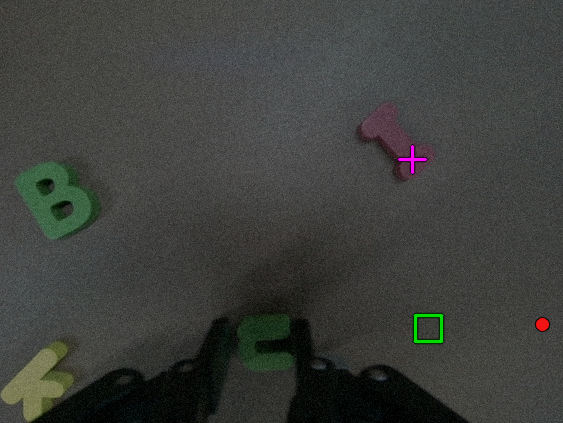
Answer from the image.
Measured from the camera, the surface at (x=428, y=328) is sixteen centimetres away.
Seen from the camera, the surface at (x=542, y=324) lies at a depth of sixteen centimetres.
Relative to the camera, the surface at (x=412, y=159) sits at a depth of fourteen centimetres.
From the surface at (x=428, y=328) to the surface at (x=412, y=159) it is eight centimetres.
